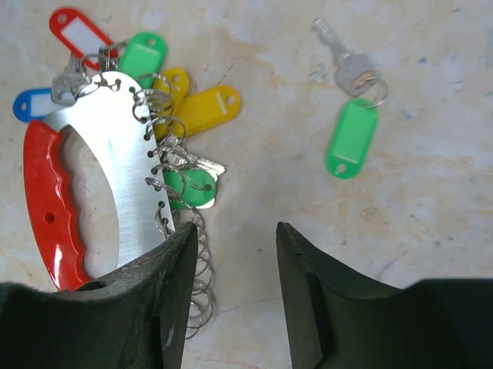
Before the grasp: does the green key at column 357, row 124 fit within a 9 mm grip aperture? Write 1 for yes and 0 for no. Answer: 0
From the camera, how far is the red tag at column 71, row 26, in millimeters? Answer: 189 mm, roughly.
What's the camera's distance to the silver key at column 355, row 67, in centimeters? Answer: 18.1 cm, roughly.
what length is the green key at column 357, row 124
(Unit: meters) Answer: Approximately 0.048 m.
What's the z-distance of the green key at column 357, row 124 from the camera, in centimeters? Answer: Maybe 17.5 cm.
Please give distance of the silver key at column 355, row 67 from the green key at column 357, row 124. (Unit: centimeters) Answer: Somewhere around 3.7 cm.
